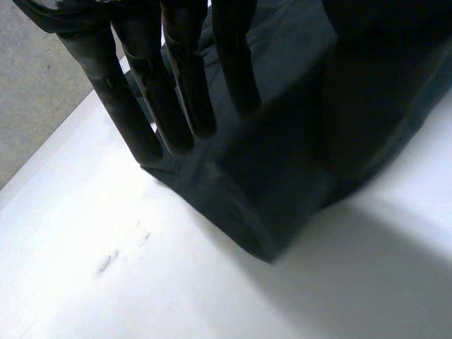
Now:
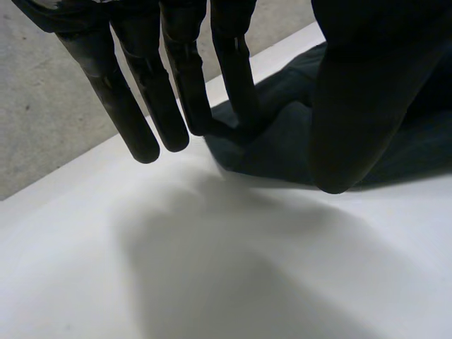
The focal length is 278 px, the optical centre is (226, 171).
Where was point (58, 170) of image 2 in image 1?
[81, 104]
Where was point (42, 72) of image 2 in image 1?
[48, 40]
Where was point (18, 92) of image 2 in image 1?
[40, 58]
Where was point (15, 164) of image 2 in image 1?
[55, 105]
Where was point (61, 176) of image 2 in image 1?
[84, 107]
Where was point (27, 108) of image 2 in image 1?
[48, 67]
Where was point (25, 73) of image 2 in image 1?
[39, 44]
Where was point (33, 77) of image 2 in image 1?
[44, 45]
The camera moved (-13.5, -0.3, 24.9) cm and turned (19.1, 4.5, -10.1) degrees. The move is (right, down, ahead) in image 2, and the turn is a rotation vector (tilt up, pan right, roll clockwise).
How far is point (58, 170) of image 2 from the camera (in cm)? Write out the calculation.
In image 1: (81, 104)
Lens distortion: small
With the camera's turn undone = (81, 104) rotated by (-19.1, -4.5, 10.1) degrees = (65, 170)
Shift in x = 65 − 58 = 7 px, too small to triangulate
Depth ≈ 44.2 cm
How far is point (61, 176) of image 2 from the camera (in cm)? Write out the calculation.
In image 1: (84, 107)
Lens distortion: small
With the camera's turn undone = (84, 107) rotated by (-19.1, -4.5, 10.1) degrees = (66, 174)
Shift in x = 66 − 61 = 5 px, too small to triangulate
Depth ≈ 41.5 cm
